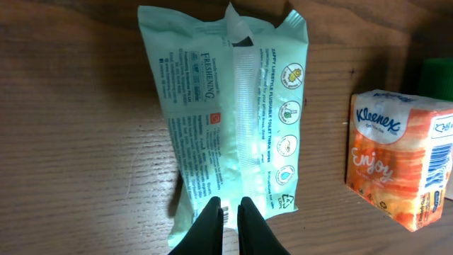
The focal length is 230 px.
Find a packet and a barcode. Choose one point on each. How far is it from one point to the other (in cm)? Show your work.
Packet: at (400, 123), depth ≈ 12.4 cm
Barcode: at (441, 153), depth ≈ 12.0 cm
Difference in the image plane ≈ 2.4 cm
Depth difference = 12.4 - 12.0 = 0.4 cm
Total distance = √(difference in the image plane² + depth difference²) = √(2.4² + 0.4²) = 2.4 cm
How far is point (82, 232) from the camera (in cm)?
13.5
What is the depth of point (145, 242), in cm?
14.9
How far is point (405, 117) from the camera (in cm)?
12.1
